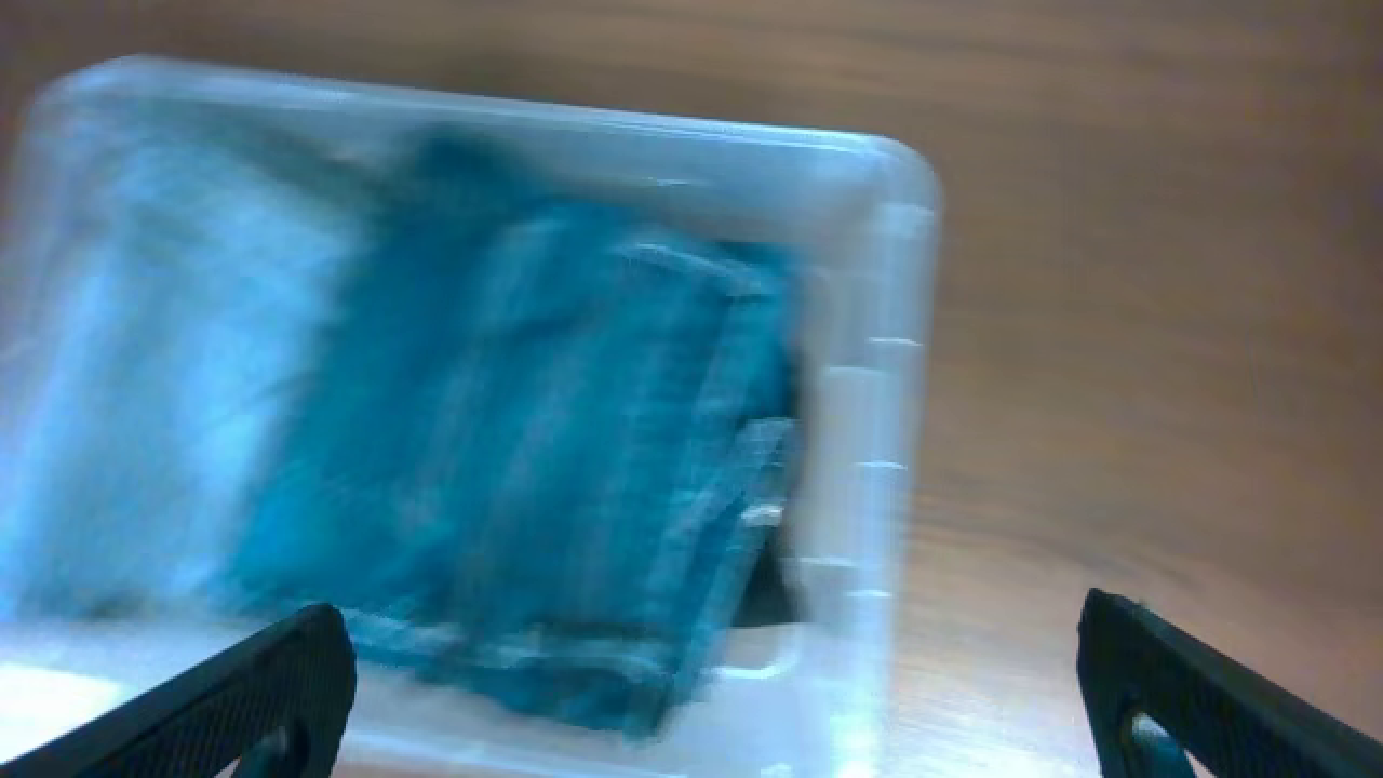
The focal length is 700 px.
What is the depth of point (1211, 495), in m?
0.405
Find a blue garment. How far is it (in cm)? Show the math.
Pixel: (521, 498)
Edge pixels: (455, 681), (623, 211)
Apparent size = sqrt((623 - 455)^2 + (681 - 211)^2) = 499 px
Actual size ≈ 21.0 cm
Depth = focal length * actual size / apparent size = 700 * 21.0 / 499 = 29.5 cm
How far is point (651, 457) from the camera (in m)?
0.305
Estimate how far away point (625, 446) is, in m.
0.305
